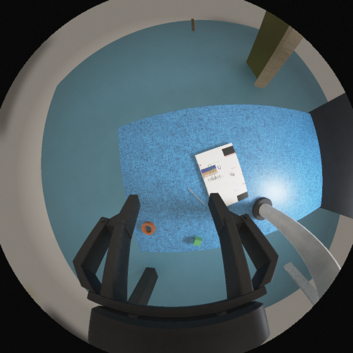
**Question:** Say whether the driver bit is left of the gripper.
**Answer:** no

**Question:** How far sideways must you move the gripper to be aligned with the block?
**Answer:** 8.2 cm to the right

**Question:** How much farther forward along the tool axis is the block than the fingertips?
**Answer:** 12.8 cm

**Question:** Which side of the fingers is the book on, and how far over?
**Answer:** 15.9 cm to the right

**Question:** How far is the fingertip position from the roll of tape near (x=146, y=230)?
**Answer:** 38.2 cm

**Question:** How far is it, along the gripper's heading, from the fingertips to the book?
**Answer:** 24.0 cm

